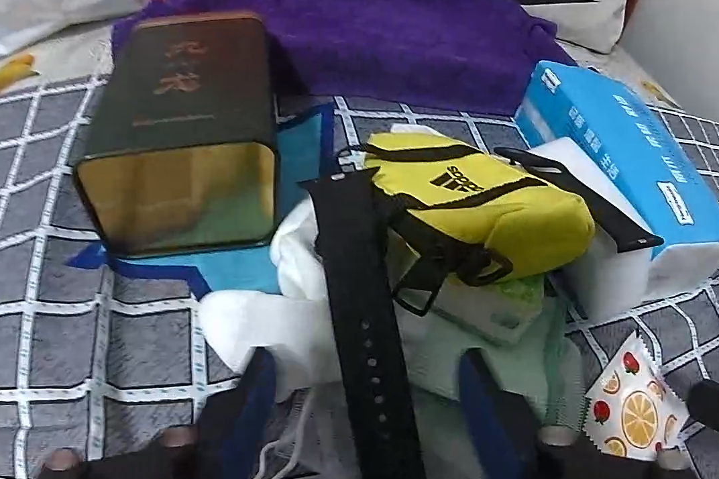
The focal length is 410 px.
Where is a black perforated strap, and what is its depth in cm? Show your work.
Location: (367, 323)
Opposite edges: (338, 360), (402, 351)
Apparent size = √((402 - 338)² + (360 - 351)²) = 65 px
Real size ≈ 2.1 cm
Distance from the camera = focal length × real size / apparent size = 410 × 2.1 / 65 = 13.2 cm
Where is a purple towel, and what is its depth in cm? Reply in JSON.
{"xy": [394, 34], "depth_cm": 32.7}
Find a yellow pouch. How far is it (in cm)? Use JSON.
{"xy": [481, 208], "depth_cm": 12.2}
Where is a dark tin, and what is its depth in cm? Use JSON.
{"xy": [180, 148], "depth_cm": 12.8}
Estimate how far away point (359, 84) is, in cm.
24.8
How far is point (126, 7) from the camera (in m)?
0.300
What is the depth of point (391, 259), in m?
0.140
